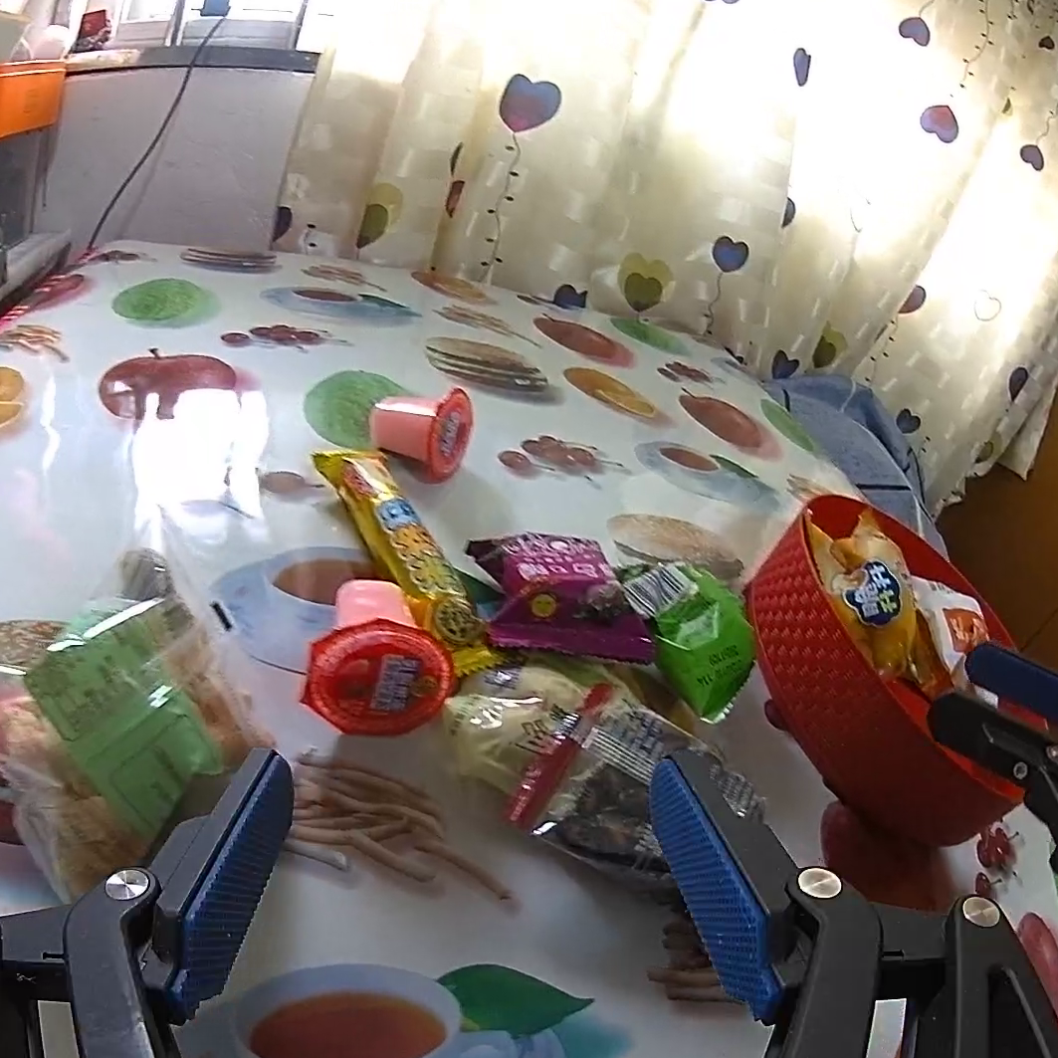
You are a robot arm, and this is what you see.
For the yellow chip bag at pixel (406, 551), the stationary target, which direction must the round red plastic basket at pixel (859, 727) be moved horizontally in the image?

Left

Looking at this image, is the pink jelly cup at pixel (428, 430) too wide for a gripper whose fingers open to 11 cm?

No

Which horizontal direction in the frame leads the pink jelly cup to the round red plastic basket at pixel (859, 727)?

Right

Should the round red plastic basket at pixel (859, 727) go down or up in the frame in order to reach the yellow chip bag at pixel (406, 551)?

Up

With respect to the picture, does the pink jelly cup head down or up to reach the round red plastic basket at pixel (859, 727)?

Down

